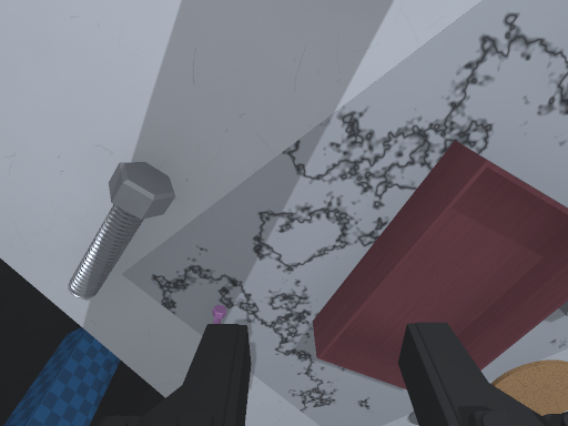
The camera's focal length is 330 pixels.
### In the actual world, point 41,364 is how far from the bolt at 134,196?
67.4 inches

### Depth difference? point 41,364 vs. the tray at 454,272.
46.8 inches

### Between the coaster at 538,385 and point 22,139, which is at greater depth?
The coaster at 538,385

